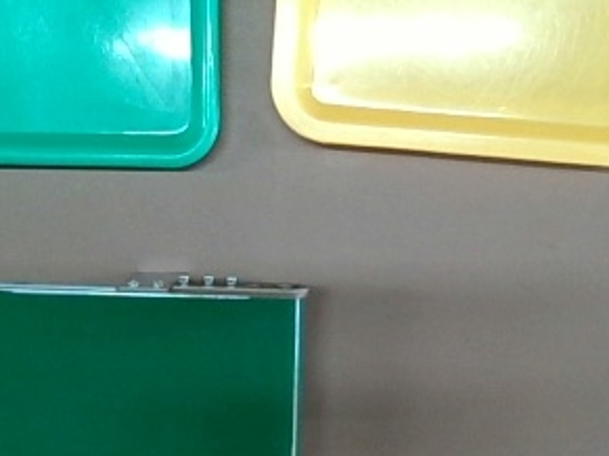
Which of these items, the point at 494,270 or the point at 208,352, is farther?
the point at 494,270

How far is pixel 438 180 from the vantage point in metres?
0.542

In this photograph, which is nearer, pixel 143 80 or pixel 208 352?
pixel 208 352

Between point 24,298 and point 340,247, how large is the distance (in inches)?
8.10

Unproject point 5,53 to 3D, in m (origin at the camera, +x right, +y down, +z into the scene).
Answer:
(-0.199, -0.115, 0.542)

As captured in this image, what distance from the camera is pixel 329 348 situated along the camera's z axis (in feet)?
1.825

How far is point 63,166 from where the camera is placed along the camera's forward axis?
55.0 centimetres

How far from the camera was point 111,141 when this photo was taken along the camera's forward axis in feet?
1.756

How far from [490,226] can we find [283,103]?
0.526 ft

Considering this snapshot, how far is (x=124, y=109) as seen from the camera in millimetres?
543

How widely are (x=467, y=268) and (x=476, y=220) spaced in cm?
3.3

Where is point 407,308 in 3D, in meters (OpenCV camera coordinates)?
(0.070, 0.055, 0.552)

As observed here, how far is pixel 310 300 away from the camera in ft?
1.815

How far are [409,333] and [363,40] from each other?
0.197 meters

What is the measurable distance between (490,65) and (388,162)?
0.294 ft

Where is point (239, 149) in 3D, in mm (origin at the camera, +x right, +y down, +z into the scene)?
(-43, -52, 544)

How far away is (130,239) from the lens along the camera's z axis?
554mm

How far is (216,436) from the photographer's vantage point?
0.494m

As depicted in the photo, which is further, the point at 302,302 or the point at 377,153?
the point at 377,153

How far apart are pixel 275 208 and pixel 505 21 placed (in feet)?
0.625

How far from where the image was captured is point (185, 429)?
49.4 centimetres
